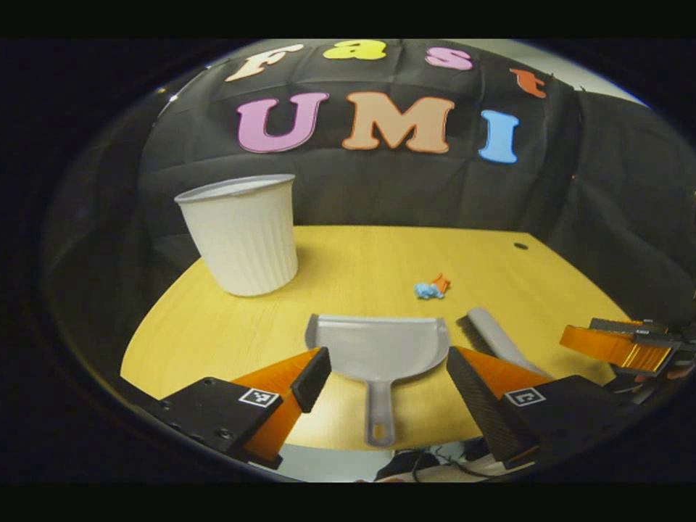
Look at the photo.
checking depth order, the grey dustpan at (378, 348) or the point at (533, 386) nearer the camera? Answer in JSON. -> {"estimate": "point at (533, 386)"}
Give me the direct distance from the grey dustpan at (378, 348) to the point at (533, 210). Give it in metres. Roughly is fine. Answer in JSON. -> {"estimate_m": 0.90}
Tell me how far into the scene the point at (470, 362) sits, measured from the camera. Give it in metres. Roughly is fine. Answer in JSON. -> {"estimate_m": 0.10}
